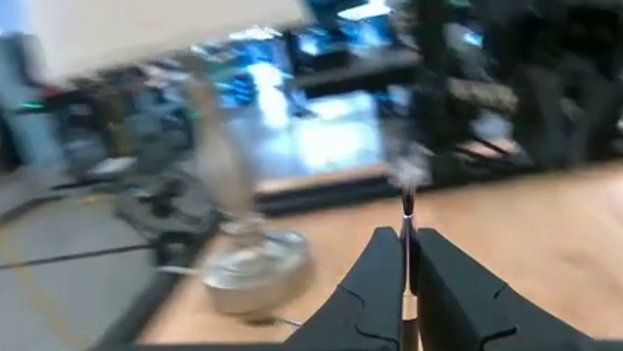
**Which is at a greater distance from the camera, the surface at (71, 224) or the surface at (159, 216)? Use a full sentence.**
Depth comparison of the surface at (71, 224) and the surface at (159, 216): the farther is the surface at (71, 224).

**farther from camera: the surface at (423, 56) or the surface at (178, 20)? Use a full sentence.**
Between the surface at (178, 20) and the surface at (423, 56), the one that lies farther from the camera is the surface at (423, 56).

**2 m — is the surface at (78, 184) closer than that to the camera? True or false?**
False

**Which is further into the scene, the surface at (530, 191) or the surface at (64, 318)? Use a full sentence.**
Of the surface at (530, 191) and the surface at (64, 318), the more distant from the viewpoint is the surface at (64, 318).

